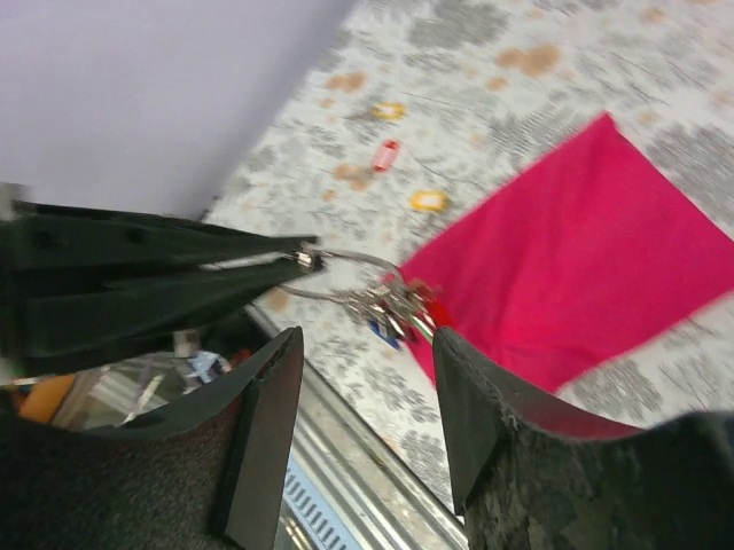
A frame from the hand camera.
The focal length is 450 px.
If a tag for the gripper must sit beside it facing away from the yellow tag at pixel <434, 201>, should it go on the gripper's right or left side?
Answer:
Left.
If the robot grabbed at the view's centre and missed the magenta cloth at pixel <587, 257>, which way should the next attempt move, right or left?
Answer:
Right.
